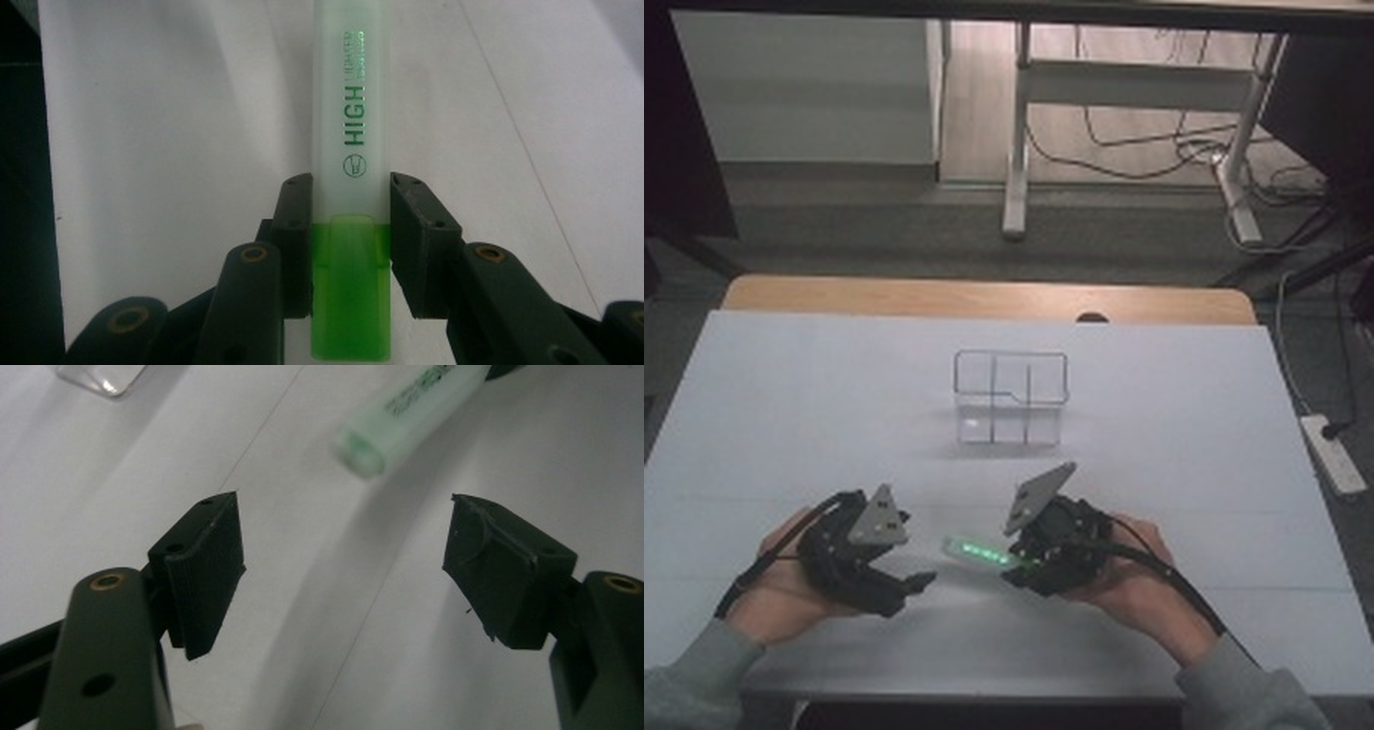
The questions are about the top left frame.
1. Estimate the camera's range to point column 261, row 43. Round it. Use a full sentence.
Point column 261, row 43 appears at a camera distance of 0.16m.
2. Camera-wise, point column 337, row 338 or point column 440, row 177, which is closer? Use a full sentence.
Comparing point column 337, row 338 and point column 440, row 177, the smaller distance from the camera belongs to point column 337, row 338.
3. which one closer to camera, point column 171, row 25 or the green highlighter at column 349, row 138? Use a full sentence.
Of the green highlighter at column 349, row 138 and point column 171, row 25, the one nearer the lens is the green highlighter at column 349, row 138.
